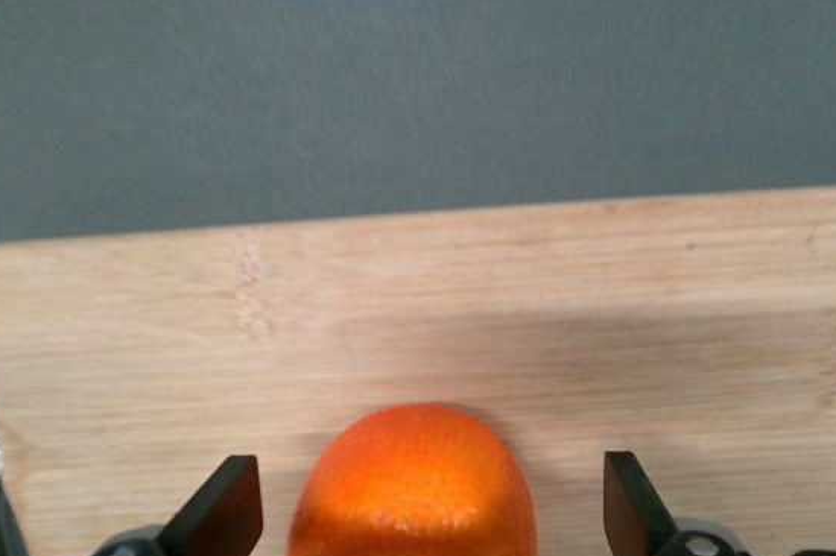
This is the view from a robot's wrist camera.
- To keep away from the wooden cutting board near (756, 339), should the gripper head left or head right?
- left
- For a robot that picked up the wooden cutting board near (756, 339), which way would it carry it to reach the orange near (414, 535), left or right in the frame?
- left
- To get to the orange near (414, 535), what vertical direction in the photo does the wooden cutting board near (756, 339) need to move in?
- down
